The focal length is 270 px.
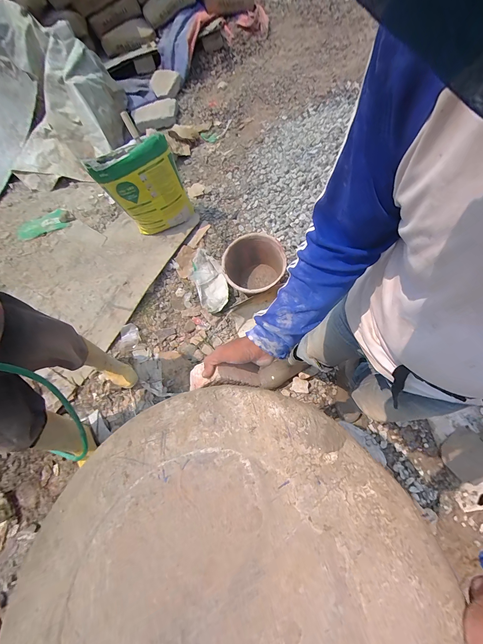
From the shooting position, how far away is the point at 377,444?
3.716ft

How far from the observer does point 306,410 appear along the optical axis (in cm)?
38.9

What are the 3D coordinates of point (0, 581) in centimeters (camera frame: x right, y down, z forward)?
(-99.3, 106.8, 110.7)

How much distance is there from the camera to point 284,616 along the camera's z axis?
0.916 ft

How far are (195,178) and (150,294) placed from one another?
2.774 ft

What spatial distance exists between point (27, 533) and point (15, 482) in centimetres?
21.9

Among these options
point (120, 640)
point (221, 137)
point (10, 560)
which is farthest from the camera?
point (221, 137)

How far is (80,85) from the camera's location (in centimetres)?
136.2

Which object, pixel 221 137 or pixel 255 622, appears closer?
pixel 255 622

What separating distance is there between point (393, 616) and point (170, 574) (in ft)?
0.776

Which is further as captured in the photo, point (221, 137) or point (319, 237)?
point (221, 137)

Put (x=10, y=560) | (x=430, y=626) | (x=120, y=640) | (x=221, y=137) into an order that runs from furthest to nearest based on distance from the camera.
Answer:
(x=221, y=137), (x=10, y=560), (x=120, y=640), (x=430, y=626)

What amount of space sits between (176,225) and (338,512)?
1514 millimetres

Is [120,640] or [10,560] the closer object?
[120,640]

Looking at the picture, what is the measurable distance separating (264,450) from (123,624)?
24.0 centimetres

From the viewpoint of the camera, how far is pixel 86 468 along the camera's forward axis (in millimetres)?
411

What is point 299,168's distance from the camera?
153.1cm

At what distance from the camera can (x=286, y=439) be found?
1.209ft

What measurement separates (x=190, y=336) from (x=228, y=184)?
100.9cm

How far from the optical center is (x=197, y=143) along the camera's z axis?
1806 millimetres

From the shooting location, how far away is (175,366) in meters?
1.356

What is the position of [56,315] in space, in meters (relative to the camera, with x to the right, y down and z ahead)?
(-0.966, -0.033, 1.400)

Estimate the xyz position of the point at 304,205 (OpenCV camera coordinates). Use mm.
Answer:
(344, -636, 1471)
